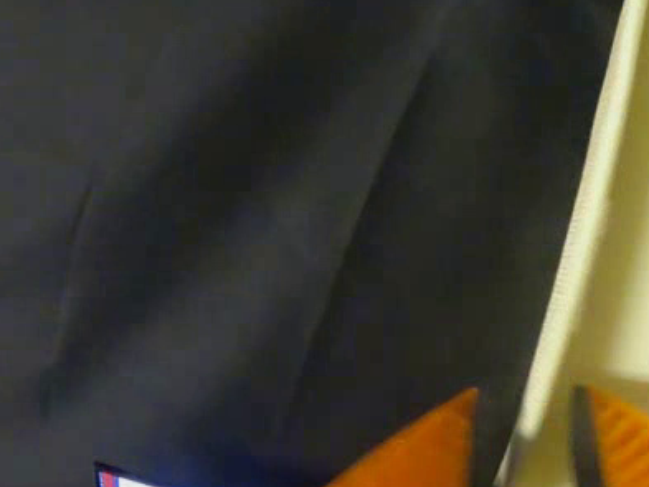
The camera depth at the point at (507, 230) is 29.8 in.
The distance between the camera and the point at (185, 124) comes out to 29.8 in.
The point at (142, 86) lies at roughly 29.5 in from the camera.
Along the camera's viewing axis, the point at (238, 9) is 28.9 in out.
